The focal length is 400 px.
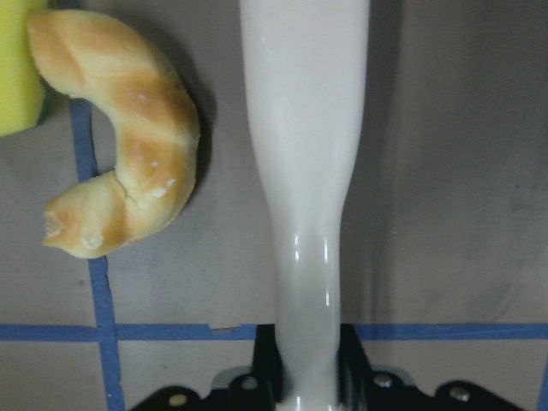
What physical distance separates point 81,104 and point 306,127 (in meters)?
0.119

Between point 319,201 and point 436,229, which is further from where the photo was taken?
point 436,229

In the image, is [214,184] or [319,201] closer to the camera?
[319,201]

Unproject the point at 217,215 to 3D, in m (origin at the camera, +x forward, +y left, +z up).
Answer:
(0.194, 0.031, -0.006)

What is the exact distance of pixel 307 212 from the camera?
126 mm

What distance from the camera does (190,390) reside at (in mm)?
108

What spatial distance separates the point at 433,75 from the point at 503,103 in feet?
0.118

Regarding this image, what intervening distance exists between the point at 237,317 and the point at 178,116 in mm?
107

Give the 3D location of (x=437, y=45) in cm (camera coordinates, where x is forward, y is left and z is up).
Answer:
(17.5, -7.0, 7.0)

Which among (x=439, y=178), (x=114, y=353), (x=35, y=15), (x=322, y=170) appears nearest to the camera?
(x=322, y=170)

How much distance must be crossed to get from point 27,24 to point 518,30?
0.205 metres

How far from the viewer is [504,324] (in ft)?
0.694

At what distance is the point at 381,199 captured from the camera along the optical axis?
19.3cm

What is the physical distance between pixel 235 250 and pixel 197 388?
0.278 feet

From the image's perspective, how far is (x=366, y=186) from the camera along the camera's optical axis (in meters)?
0.191

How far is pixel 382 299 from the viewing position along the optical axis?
0.207 meters

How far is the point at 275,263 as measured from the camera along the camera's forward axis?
0.444 ft

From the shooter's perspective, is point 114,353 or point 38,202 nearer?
point 38,202

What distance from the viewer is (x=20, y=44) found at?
15.5 cm

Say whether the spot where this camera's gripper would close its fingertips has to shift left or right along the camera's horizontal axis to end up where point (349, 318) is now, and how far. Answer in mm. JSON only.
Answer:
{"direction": "right", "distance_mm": 26}

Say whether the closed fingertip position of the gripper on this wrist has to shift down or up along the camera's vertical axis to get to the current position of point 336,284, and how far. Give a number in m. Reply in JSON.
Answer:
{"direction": "up", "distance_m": 0.033}

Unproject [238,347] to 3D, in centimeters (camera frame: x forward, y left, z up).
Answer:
(21.3, 2.2, -7.8)

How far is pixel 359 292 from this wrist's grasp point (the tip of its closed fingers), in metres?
0.057

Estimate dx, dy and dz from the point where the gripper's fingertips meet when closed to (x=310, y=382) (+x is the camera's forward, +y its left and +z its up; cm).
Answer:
(-2.8, 0.0, 0.0)

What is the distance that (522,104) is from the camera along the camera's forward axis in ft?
0.597

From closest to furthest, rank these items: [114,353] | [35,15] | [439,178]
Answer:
[35,15] → [439,178] → [114,353]

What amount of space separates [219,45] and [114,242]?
0.323 ft
